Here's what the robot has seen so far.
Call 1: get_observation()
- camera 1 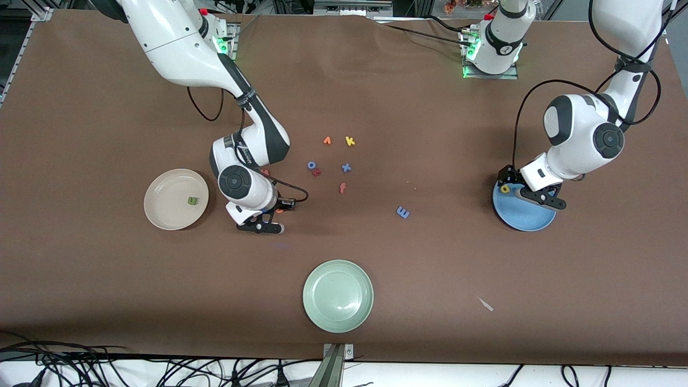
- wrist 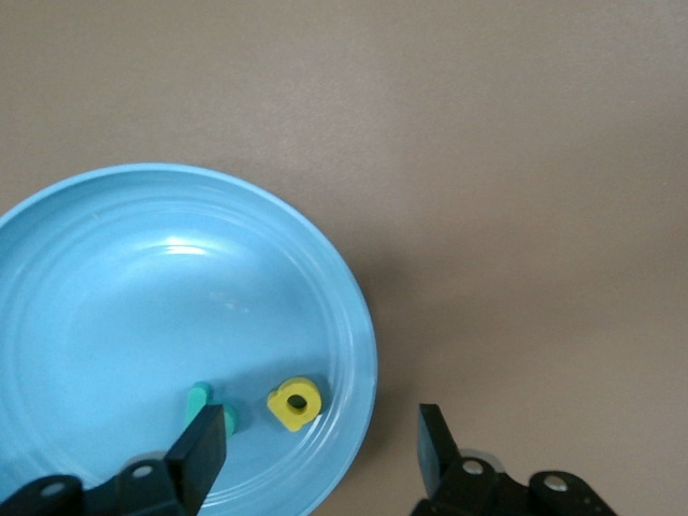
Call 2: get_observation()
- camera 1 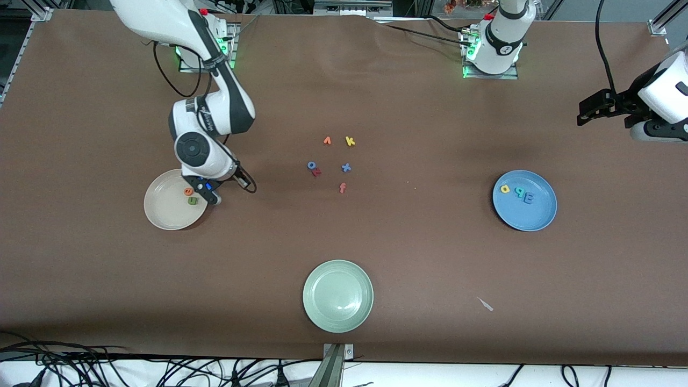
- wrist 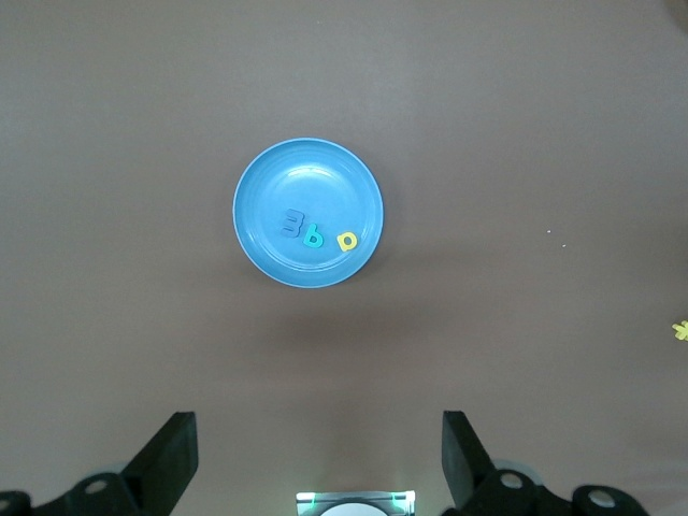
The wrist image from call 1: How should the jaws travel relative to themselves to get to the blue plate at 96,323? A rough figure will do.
11 cm to the left, 3 cm up and 4 cm forward
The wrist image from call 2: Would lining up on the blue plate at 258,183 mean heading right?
no
